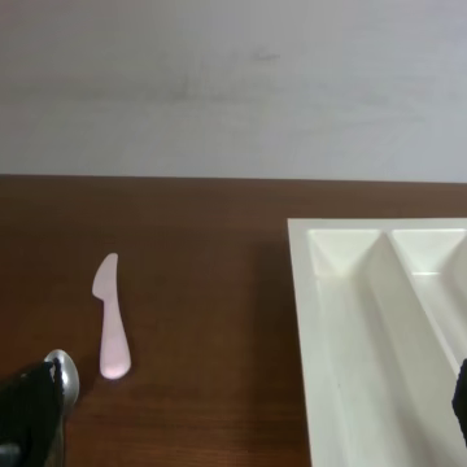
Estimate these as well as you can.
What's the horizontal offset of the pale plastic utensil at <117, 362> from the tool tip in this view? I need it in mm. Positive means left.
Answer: 105
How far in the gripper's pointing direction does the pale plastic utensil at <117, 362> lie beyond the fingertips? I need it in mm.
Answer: 164
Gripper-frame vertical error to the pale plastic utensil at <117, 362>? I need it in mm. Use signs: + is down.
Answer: 147
